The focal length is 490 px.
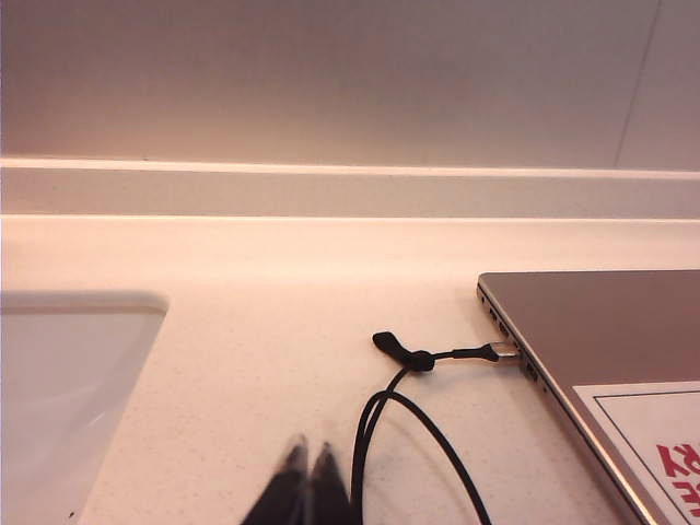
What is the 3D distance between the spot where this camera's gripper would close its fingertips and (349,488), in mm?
145

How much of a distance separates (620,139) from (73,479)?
1.851 feet

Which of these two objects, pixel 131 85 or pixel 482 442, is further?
pixel 131 85

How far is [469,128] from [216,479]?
41.2 centimetres

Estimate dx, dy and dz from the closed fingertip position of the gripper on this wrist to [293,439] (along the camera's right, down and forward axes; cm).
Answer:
(-2.4, 5.0, 15.6)

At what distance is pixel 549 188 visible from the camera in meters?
0.538

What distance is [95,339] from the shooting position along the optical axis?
0.327 meters

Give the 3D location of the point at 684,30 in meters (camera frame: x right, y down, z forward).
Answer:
(0.321, -0.231, 0.489)

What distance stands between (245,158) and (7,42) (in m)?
0.222

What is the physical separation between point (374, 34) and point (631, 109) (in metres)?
0.282

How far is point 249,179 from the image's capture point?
1.627 feet

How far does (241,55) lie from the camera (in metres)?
0.456

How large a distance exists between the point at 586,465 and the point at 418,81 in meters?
0.370

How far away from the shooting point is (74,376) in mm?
296

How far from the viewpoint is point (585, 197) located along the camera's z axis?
548mm

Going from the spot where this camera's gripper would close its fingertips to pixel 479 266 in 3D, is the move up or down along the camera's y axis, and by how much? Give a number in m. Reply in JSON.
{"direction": "up", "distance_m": 0.036}

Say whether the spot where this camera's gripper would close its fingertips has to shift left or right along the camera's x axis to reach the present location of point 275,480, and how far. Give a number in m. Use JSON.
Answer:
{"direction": "left", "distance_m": 0.029}

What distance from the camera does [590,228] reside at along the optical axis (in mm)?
536

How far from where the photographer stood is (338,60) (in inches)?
18.41

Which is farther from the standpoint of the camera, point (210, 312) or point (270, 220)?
point (270, 220)

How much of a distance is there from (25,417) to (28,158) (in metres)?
0.311

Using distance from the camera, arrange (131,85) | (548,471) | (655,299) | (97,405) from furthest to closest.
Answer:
1. (131,85)
2. (655,299)
3. (97,405)
4. (548,471)

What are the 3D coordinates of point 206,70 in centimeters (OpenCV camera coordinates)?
(-14.1, -17.8, 45.9)

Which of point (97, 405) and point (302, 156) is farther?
point (302, 156)

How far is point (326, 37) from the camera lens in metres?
0.457

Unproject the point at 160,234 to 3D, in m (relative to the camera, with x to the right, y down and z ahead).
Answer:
(-0.187, -0.028, 0.469)

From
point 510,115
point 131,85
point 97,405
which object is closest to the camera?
point 97,405
